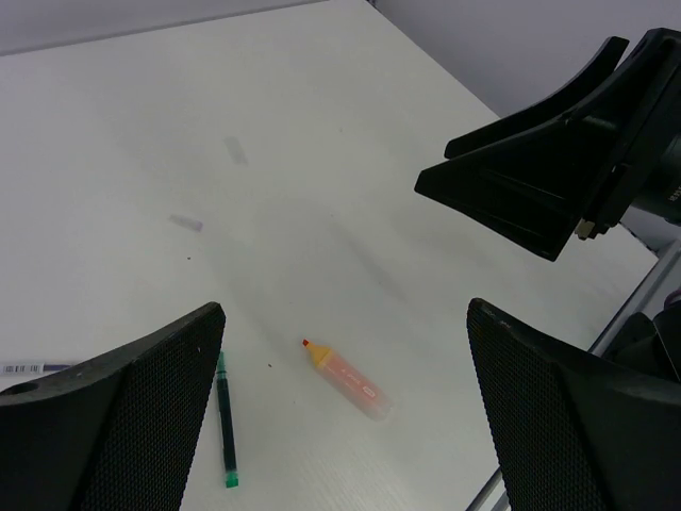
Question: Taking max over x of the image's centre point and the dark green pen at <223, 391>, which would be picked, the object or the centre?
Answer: the centre

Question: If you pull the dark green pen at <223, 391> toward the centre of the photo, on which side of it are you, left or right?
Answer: right

